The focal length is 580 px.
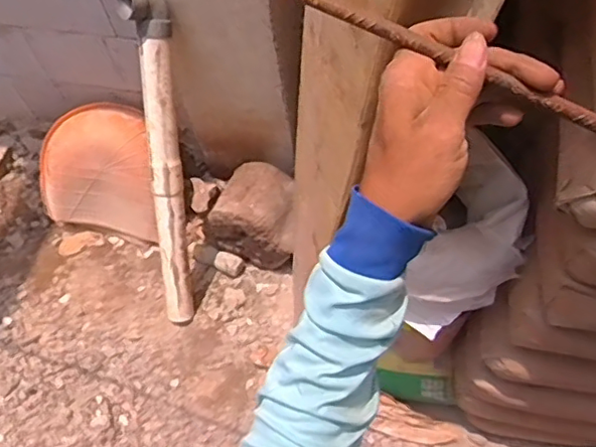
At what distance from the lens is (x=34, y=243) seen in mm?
2000

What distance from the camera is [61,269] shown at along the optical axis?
189.2 cm

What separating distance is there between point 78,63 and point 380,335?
156.0cm

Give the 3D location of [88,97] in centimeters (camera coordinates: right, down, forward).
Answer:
(-63.3, -38.2, 179.1)

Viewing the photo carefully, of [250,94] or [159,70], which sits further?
[250,94]

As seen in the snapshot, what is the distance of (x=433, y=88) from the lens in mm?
321

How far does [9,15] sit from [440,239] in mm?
1297

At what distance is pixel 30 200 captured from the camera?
6.749ft

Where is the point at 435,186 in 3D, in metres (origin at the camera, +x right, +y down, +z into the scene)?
(0.075, -0.020, 0.313)

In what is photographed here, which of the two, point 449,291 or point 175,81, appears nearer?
point 449,291

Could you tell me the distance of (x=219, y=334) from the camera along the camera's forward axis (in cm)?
166.1

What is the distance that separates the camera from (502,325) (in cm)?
103.5

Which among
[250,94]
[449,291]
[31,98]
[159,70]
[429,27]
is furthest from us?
[31,98]

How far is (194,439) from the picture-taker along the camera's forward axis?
148.2 centimetres

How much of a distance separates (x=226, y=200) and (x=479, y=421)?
891mm

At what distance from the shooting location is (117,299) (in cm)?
180.6

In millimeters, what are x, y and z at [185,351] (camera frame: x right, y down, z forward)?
(-313, 359, 1643)

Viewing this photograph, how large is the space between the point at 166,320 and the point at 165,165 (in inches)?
19.55

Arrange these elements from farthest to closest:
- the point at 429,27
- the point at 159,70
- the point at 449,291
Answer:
1. the point at 159,70
2. the point at 449,291
3. the point at 429,27

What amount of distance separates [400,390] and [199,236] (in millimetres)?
803

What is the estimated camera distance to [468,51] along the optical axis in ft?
1.03

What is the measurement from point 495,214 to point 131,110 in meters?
1.18

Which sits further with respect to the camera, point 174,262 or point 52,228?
point 52,228
